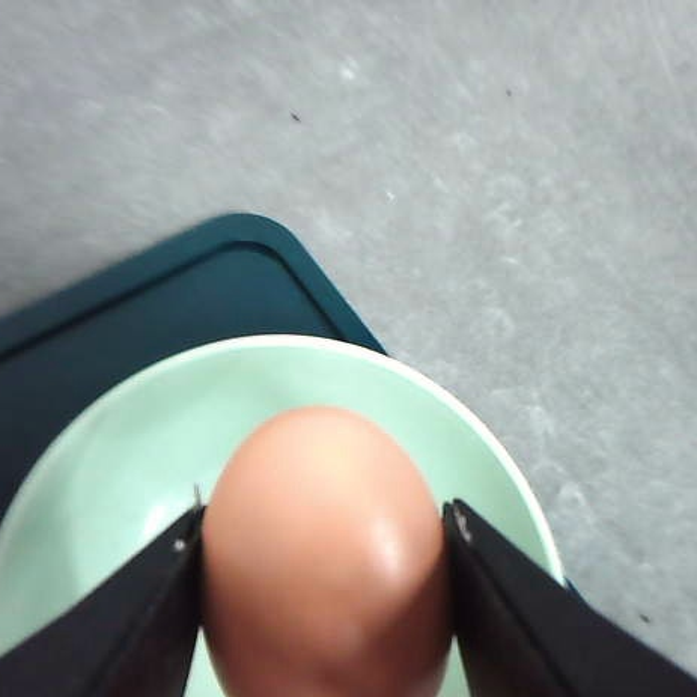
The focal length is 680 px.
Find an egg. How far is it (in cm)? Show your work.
Position in the image: (328, 586)
Edges: (203, 564), (444, 564)
Span in pixels = 444 − 203 = 241 px
Physical span ≈ 3.9 cm
Distance = focal length × physical span ÷ span in pixels = 680 × 3.9 ÷ 241 = 11.0 cm
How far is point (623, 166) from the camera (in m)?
0.330
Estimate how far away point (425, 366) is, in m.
0.266
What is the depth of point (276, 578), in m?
0.104
